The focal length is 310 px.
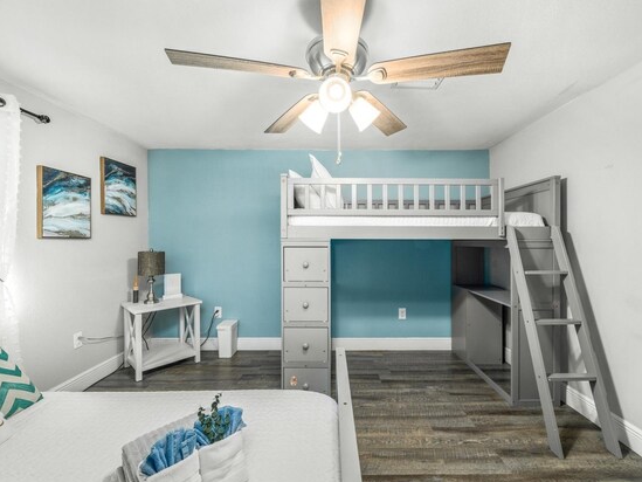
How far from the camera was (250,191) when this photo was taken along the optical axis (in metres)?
3.53

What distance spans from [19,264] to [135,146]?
5.45 ft

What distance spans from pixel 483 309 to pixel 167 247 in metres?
3.48

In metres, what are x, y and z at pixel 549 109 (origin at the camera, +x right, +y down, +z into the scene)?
(1.83, -1.05, 2.38)

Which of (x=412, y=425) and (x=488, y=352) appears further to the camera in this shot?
(x=488, y=352)

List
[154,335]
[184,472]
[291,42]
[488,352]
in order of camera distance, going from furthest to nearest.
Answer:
1. [154,335]
2. [488,352]
3. [291,42]
4. [184,472]

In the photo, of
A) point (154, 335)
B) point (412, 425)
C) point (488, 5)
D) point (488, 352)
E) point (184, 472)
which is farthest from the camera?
point (154, 335)

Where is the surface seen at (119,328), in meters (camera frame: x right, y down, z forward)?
(-1.96, 0.85, 3.11)

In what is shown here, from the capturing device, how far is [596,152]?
6.60ft

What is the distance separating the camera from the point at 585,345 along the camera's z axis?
6.39 feet

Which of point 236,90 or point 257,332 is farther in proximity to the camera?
point 257,332

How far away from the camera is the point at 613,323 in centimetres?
190

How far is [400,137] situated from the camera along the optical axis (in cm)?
306

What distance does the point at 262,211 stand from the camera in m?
3.53

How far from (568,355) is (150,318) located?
3.93 meters

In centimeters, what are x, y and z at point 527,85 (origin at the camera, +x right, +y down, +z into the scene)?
(140, -105, 201)

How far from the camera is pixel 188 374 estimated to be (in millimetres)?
2913

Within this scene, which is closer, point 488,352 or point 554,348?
point 554,348

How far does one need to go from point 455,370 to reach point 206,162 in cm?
341

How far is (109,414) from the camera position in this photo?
1.46 metres

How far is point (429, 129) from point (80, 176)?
120 inches

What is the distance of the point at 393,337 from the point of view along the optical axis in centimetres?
345

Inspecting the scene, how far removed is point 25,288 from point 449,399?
10.5 feet
